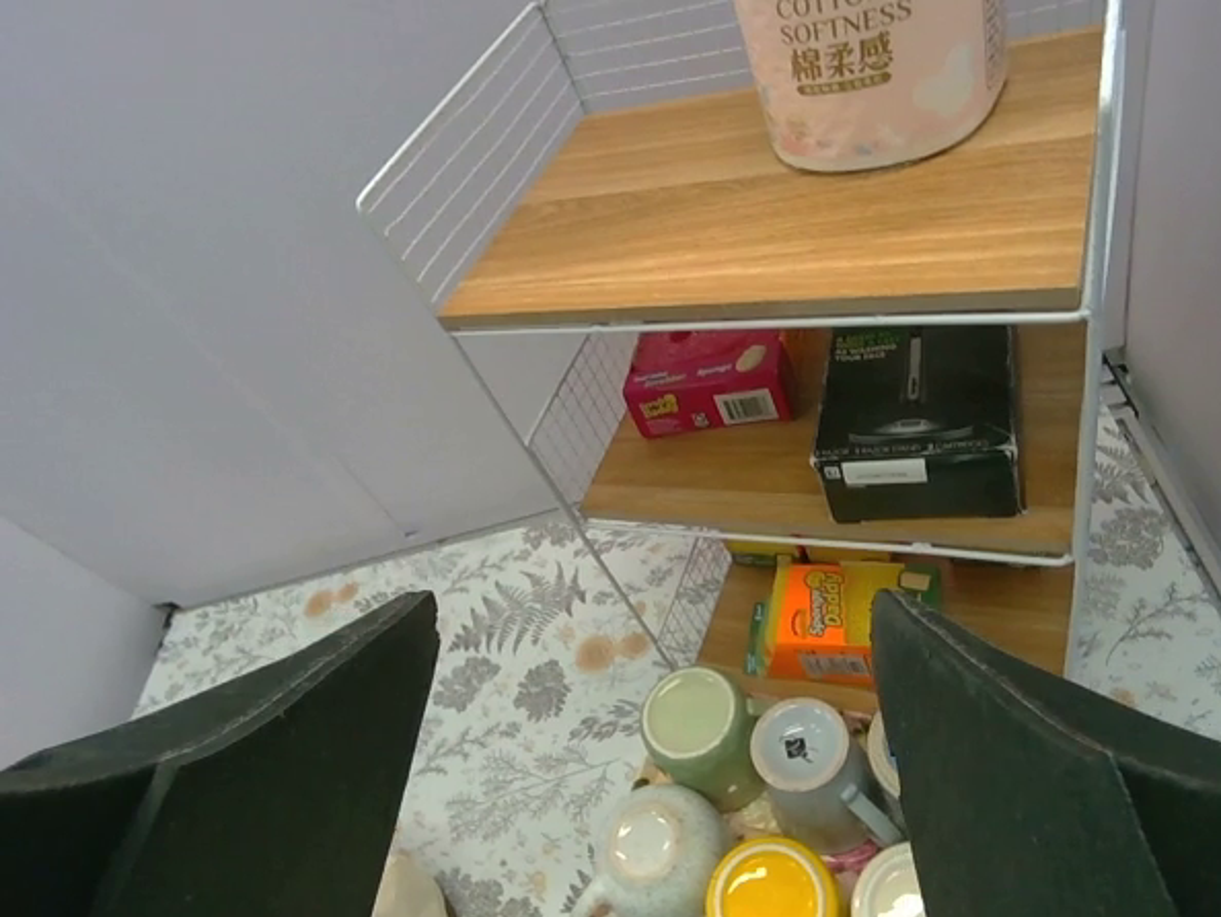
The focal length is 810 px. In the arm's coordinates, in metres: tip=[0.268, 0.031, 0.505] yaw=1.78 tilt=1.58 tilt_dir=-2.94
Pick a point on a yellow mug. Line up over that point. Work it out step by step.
Yellow mug: at (778, 915)
Where the gripper would land: below the image
Error right in the image ≈ -0.075 m
Error up in the image ≈ 0.045 m
Image right, in the arm's axes = (cos(yaw), sin(yaw)) = (cos(1.78), sin(1.78)) = (-0.208, 0.978)
Image up, in the arm's axes = (-sin(yaw), cos(yaw)) = (-0.978, -0.208)
Move = error right × image right + error up × image up = -0.075 × (-0.208, 0.978) + 0.045 × (-0.978, -0.208) = (-0.028, -0.083) m
Goal = tip + move = (0.268, 0.031) + (-0.028, -0.083) = (0.240, -0.052) m
Length of the move = √((-0.028)² + (-0.083)²) = 0.088 m
Lined up already (within 0.02 m)? 0.088 ≥ 0.02, so no
